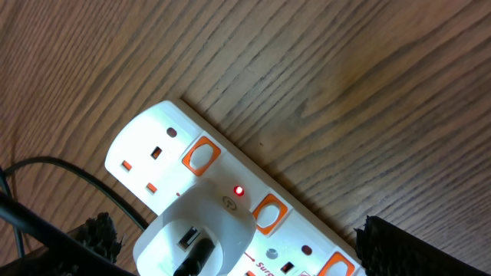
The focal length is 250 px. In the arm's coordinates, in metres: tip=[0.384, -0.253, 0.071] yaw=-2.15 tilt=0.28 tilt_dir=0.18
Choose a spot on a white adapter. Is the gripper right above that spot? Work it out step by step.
White adapter: pixel (232, 225)
Where the gripper would land: (264, 169)
Gap right in the picture ≈ -0.012 m
Gap up in the picture ≈ -0.020 m
Picture right, in the arm's axes = (cos(yaw), sin(yaw)) = (cos(-2.15), sin(-2.15)) = (-0.547, -0.837)
Picture up, in the arm's axes = (-sin(yaw), cos(yaw)) = (0.837, -0.547)
Move = gap right * picture right + gap up * picture up = -0.012 * (-0.547, -0.837) + (-0.020) * (0.837, -0.547) = (-0.010, 0.021) m
Goal = tip + move = (0.384, -0.253) + (-0.010, 0.021) = (0.374, -0.232) m
Length of the move = sqrt((-0.010)^2 + 0.021^2) = 0.023 m
Lined up (within 0.02 m)? 0.023 >= 0.02, so no
